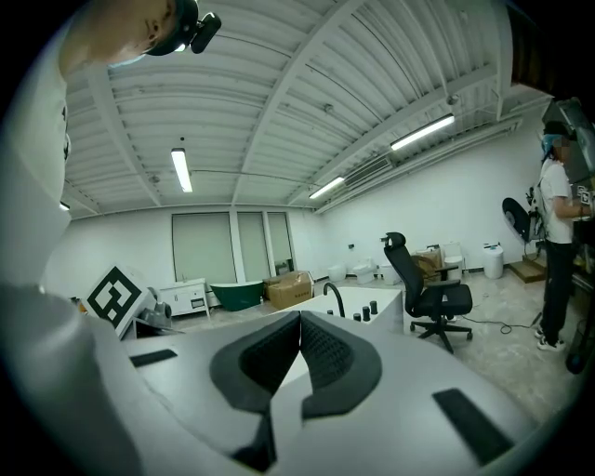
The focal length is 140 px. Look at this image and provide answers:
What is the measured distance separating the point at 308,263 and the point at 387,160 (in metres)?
3.726

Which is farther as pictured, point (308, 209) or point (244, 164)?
point (308, 209)

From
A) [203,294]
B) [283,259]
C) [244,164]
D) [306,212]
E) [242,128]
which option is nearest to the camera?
[242,128]

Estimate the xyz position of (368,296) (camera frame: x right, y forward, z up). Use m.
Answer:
(0.679, 1.267, -0.542)

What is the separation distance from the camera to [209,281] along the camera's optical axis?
3.213 meters

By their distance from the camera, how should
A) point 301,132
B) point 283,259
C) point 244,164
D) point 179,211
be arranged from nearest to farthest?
point 301,132 < point 244,164 < point 179,211 < point 283,259

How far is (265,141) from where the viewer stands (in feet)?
6.593

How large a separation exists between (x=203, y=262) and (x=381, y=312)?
388.9cm

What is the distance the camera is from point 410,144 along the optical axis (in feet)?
7.302

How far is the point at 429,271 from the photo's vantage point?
6.282 feet

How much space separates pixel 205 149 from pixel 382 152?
3.434 meters

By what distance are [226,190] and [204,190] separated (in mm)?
552

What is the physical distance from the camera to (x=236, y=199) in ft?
12.010

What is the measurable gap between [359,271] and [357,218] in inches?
66.04

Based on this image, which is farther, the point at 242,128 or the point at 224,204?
the point at 224,204

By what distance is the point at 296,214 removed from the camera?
4873 millimetres

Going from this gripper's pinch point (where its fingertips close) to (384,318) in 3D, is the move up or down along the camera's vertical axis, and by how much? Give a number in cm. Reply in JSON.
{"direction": "down", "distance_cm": 48.3}

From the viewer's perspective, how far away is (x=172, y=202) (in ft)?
9.041

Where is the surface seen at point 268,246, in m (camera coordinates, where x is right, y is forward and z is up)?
(-0.979, 4.217, -0.160)

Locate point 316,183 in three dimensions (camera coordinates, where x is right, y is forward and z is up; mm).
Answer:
(415, 3409, 1480)

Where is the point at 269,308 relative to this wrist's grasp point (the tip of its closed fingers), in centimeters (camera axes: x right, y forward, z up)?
(-67.4, 275.9, -140.4)

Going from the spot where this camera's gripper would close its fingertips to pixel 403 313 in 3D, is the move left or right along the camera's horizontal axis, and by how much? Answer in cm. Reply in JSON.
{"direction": "right", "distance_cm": 94.9}

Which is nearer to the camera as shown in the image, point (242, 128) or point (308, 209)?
point (242, 128)

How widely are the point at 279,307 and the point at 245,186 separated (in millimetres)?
2921

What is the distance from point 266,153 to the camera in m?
2.306

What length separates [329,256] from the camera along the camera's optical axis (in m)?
5.274

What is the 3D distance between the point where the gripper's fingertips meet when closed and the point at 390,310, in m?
1.125
